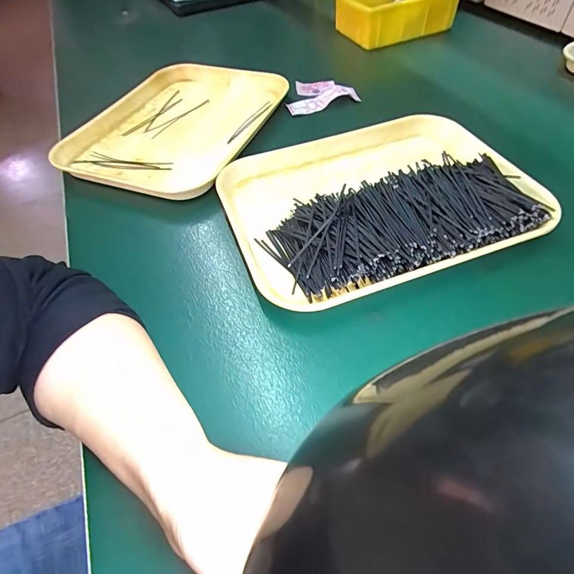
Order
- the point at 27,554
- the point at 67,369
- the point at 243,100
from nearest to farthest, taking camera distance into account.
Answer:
the point at 67,369 → the point at 27,554 → the point at 243,100

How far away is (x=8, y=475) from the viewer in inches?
38.49

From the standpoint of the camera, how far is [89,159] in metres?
0.48

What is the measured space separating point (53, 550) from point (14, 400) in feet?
3.07

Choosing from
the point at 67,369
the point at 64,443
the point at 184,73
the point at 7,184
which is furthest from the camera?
the point at 7,184

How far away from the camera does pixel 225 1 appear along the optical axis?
2.620 feet

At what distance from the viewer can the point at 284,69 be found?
1.15 m

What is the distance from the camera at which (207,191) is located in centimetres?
41.3

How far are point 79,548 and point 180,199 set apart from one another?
36.8 centimetres

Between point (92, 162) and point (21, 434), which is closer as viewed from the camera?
point (92, 162)

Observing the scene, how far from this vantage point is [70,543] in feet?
1.17

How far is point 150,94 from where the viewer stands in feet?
1.86

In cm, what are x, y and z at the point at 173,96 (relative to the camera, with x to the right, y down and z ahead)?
(-17.8, -29.8, 57.1)

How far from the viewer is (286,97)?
0.52 meters

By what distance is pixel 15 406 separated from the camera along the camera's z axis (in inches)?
42.94

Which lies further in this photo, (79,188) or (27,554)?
(79,188)

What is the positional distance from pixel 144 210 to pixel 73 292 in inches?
8.29

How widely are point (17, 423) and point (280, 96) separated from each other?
115.8 centimetres

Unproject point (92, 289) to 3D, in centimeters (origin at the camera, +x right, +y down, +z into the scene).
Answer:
(-13.9, 0.1, 26.0)

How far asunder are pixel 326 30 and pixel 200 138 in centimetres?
73.1

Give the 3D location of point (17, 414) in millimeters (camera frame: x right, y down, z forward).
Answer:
(-800, 379, 1081)

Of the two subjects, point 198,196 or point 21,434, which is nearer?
point 198,196

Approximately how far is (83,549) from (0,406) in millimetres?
977
